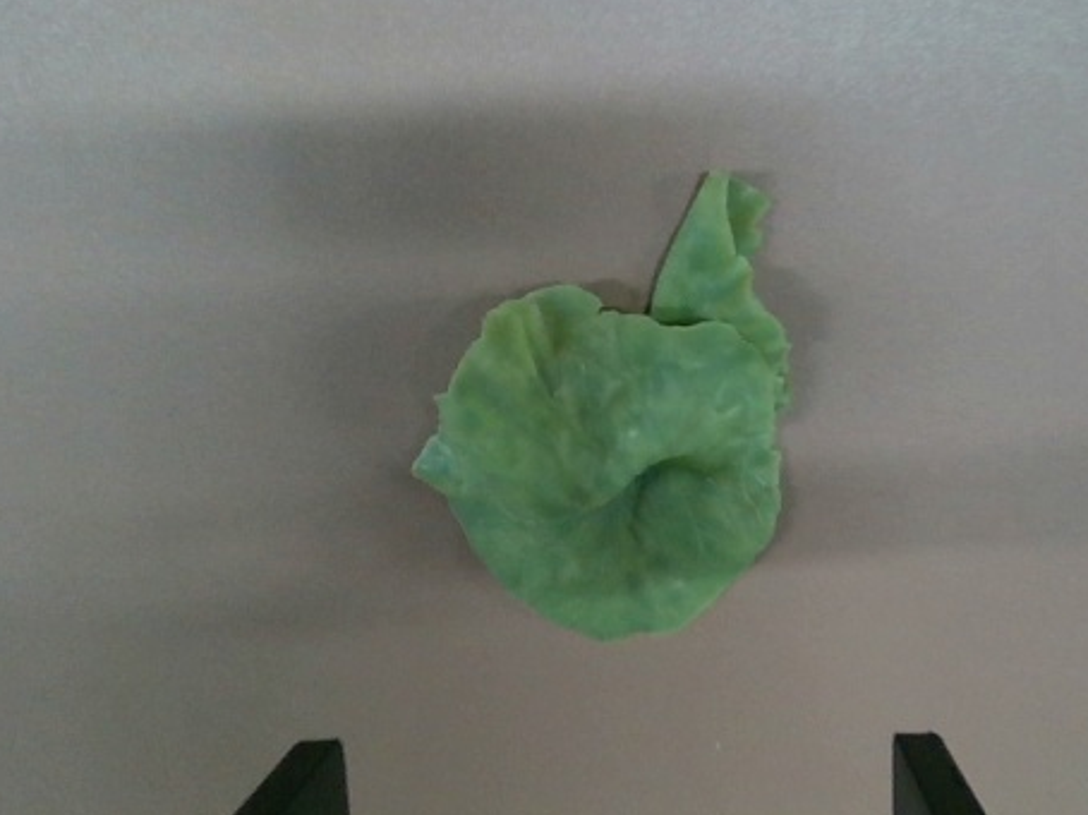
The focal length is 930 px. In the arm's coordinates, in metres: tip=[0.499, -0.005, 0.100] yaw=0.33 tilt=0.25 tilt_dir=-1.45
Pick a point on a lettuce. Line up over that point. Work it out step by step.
Lettuce: at (621, 437)
Spot straight below the gripper: (659, 500)
Error right in the picture ≈ -0.009 m
Error up in the picture ≈ 0.024 m
Picture right, in the arm's axes = (cos(yaw), sin(yaw)) = (cos(0.33), sin(0.33)) = (0.946, 0.324)
Picture up, in the arm's axes = (-sin(yaw), cos(yaw)) = (-0.324, 0.946)
Move = error right × picture right + error up × picture up = -0.009 × (0.946, 0.324) + 0.024 × (-0.324, 0.946) = (-0.016, 0.020) m
Goal = tip + move = (0.499, -0.005) + (-0.016, 0.020) = (0.483, 0.015) m
Distance to move = √((-0.016)² + 0.020²) = 0.026 m
Lined up before the move (within 0.02 m)? 0.026 ≥ 0.02, so no
